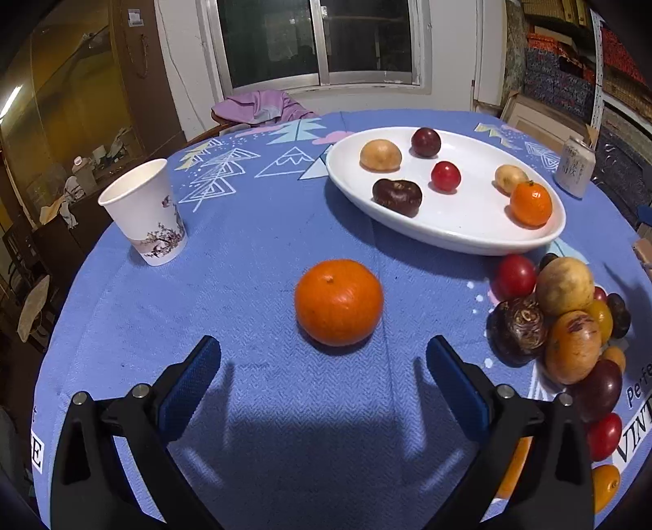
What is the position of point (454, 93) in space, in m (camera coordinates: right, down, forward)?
(0.761, -1.010, 1.033)

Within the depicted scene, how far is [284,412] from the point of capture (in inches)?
4.48

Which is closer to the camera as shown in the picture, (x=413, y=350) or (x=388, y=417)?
(x=388, y=417)

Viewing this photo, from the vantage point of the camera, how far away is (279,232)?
0.701 ft

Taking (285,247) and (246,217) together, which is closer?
(285,247)

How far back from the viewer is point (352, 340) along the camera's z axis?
0.399 ft

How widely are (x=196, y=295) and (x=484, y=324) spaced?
20.4 cm

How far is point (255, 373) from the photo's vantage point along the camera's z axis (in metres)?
0.130

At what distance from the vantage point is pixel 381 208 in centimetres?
15.8

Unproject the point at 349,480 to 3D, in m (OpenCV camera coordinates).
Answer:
(0.013, 0.100, 0.086)

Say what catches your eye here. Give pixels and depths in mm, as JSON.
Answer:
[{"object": "lone orange", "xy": [339, 301], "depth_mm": 115}, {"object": "white plate", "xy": [468, 241], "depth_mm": 133}, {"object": "paper cup", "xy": [145, 212], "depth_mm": 164}, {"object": "small orange", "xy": [531, 203], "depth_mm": 158}, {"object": "blue patterned tablecloth", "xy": [253, 253], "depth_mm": 199}]

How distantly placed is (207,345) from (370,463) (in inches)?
3.72

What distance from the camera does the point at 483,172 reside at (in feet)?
0.837

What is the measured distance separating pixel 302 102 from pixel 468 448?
1.410 metres

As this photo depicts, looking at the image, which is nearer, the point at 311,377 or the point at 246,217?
the point at 311,377

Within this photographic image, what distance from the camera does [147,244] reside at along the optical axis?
183 millimetres

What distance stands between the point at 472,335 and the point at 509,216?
0.471ft

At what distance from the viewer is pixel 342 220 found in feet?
0.705
